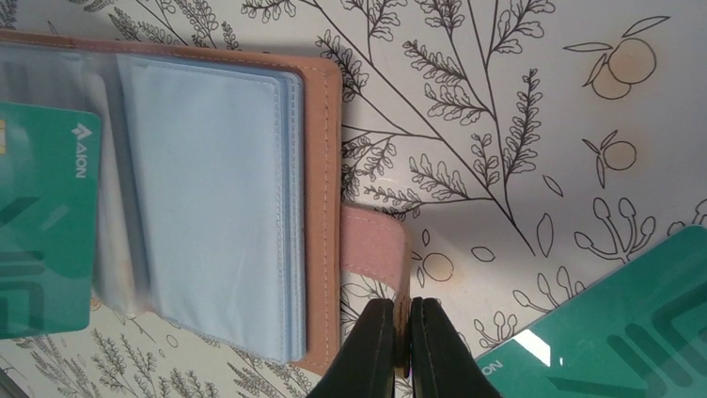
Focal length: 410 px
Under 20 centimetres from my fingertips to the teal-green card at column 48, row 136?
yep
